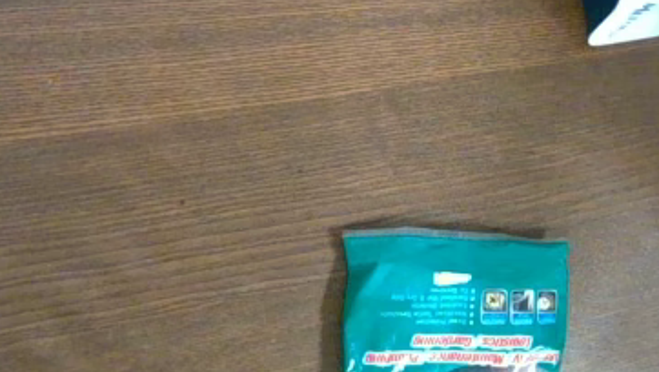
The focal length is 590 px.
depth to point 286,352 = 33.3 centimeters.
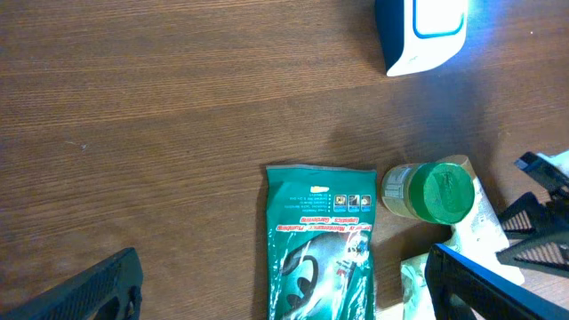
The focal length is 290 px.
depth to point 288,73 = 36.2 centimeters.
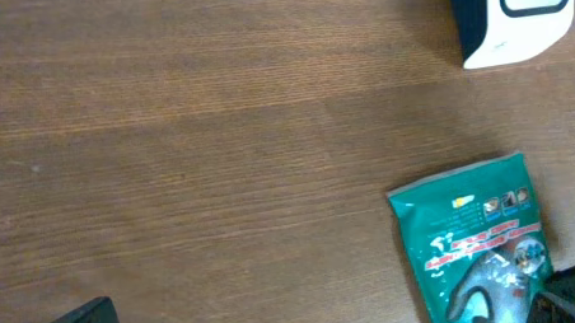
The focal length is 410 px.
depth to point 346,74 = 36.9 centimeters.
